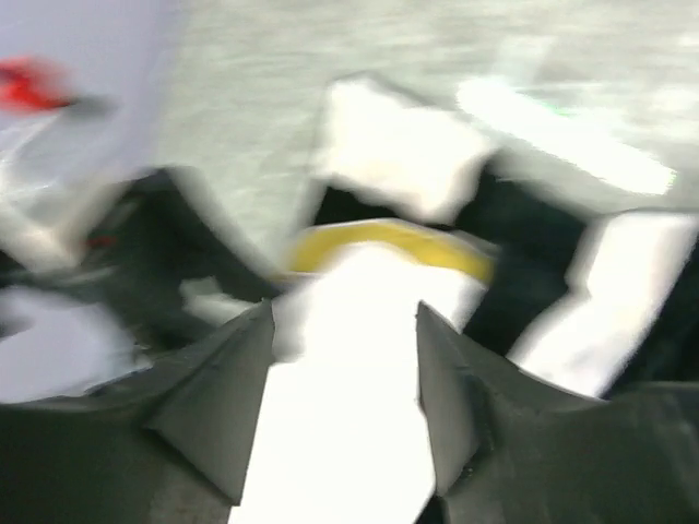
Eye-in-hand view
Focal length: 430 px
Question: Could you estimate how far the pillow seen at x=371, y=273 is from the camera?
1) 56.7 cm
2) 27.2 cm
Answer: 2

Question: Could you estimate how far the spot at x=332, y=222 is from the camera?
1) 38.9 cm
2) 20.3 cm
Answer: 1

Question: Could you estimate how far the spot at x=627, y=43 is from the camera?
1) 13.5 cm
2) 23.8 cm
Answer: 2

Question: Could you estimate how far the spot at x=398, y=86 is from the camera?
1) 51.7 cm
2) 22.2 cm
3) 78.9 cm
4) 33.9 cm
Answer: 4

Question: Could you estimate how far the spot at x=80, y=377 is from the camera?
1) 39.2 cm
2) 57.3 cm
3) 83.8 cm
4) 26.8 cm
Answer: 3

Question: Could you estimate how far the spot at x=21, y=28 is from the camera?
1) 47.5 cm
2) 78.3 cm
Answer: 1

